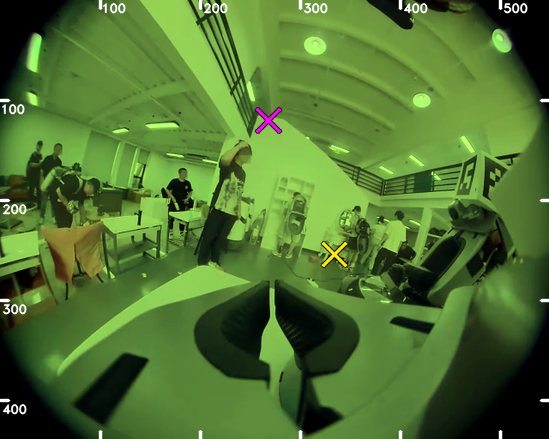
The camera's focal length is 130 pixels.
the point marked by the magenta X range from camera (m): 3.68
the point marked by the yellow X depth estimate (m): 3.61
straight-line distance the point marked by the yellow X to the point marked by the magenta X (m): 4.70
